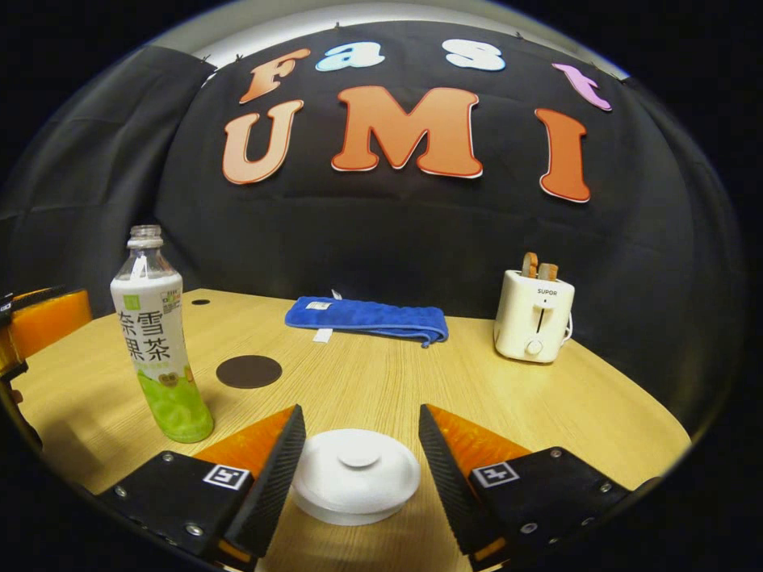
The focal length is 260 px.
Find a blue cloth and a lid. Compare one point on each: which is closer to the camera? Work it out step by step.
Blue cloth: at (318, 313), depth ≈ 53.5 cm
Lid: at (358, 473), depth ≈ 10.4 cm
Depths: 10.4 < 53.5
Closer to the camera: lid
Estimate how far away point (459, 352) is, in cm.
41.8
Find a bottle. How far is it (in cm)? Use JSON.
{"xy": [146, 287], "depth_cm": 11.7}
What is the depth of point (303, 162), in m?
0.58
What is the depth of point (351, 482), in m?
0.10
